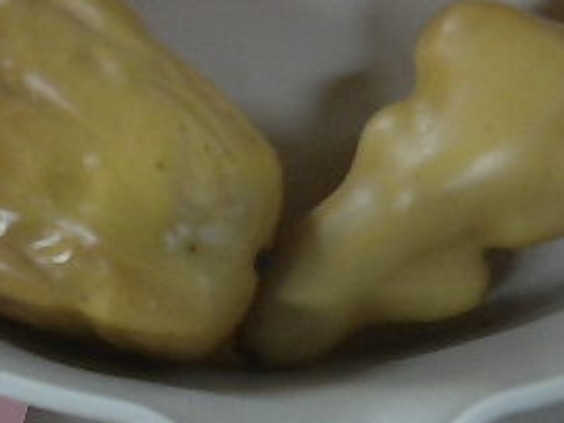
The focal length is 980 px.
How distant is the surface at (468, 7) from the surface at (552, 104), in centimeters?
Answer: 2.2 centimeters
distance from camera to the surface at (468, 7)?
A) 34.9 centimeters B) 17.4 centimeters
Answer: B
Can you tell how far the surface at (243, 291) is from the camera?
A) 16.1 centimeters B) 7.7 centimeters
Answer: A
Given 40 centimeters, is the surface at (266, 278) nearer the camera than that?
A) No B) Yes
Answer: B
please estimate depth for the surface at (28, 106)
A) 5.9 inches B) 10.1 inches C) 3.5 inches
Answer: A
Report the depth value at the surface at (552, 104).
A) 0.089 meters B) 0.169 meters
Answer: B
